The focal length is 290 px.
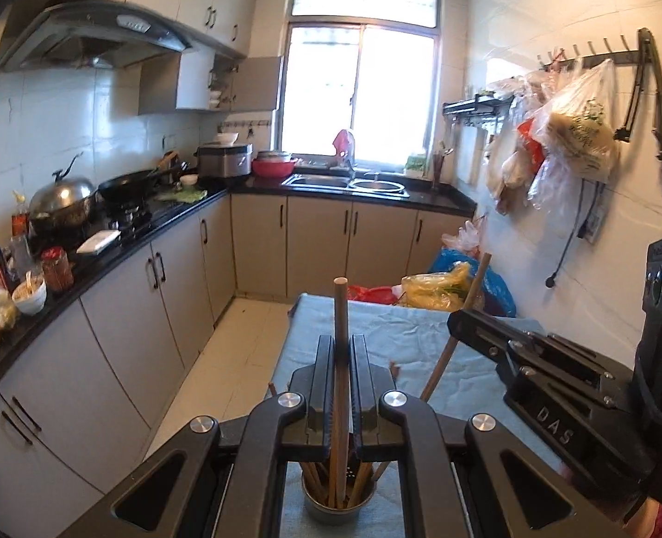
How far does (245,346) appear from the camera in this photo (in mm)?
1499

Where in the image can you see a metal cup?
(335, 515)

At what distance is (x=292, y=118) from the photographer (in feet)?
6.33

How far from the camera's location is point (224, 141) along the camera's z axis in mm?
1428

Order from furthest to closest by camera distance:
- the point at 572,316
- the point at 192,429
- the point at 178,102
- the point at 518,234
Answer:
the point at 178,102 → the point at 518,234 → the point at 572,316 → the point at 192,429

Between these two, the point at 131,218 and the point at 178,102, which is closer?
the point at 131,218

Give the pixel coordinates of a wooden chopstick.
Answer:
(339,302)

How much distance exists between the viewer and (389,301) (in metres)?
1.11

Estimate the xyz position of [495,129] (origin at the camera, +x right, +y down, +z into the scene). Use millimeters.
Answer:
(812, -700, 1122)

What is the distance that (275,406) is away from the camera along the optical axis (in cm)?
7.6

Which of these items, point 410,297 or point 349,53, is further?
point 349,53

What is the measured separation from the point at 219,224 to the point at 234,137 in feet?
1.70

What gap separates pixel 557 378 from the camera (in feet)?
0.28

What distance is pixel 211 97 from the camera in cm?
157.9

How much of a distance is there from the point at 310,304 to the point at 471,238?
97.6 cm

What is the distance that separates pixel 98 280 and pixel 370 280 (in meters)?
1.44

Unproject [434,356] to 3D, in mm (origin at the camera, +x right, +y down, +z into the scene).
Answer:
(221, 187, 559)

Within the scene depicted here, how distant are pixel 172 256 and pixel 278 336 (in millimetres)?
786

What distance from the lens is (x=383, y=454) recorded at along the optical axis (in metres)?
0.07

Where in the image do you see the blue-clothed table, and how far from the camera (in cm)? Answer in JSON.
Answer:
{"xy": [391, 324], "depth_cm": 65.0}
